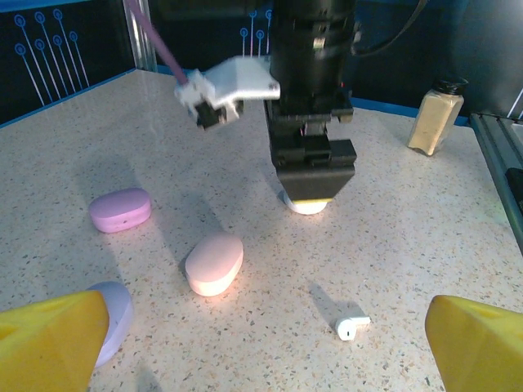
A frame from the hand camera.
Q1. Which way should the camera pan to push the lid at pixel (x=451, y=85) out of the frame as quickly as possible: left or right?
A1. left

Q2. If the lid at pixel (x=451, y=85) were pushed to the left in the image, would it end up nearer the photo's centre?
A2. yes

